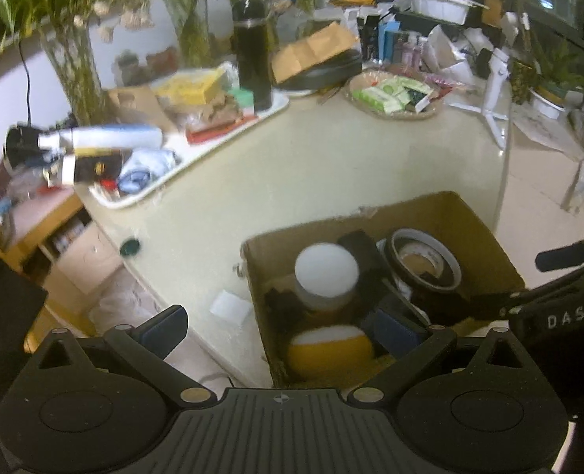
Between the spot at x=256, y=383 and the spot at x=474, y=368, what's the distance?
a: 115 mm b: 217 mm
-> b
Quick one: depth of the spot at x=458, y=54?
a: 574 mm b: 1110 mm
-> a
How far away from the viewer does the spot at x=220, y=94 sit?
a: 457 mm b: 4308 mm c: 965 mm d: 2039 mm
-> a
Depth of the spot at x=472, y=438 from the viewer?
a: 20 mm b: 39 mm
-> b
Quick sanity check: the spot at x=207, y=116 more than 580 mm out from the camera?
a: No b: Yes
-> a
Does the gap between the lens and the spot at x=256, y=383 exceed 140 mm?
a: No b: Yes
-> b
